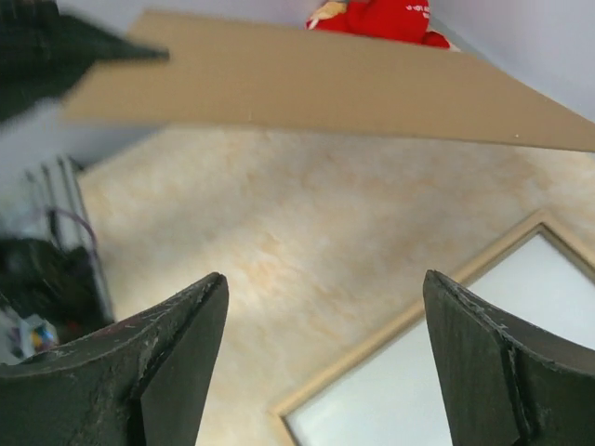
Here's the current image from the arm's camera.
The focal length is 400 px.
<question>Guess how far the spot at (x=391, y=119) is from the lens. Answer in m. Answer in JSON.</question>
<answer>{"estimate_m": 0.277}</answer>
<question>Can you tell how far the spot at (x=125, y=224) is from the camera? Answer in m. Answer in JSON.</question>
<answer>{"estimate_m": 0.683}</answer>
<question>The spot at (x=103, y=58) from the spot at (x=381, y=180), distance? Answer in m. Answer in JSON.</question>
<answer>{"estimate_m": 0.408}</answer>
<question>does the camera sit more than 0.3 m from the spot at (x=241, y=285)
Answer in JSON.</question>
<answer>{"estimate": true}</answer>
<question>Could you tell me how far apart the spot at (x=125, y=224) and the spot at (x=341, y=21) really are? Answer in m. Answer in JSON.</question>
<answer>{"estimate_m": 0.510}</answer>
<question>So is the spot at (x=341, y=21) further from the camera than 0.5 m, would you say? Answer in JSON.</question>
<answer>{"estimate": true}</answer>
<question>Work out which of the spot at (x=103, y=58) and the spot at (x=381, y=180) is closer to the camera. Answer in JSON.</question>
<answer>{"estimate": "spot at (x=103, y=58)"}</answer>
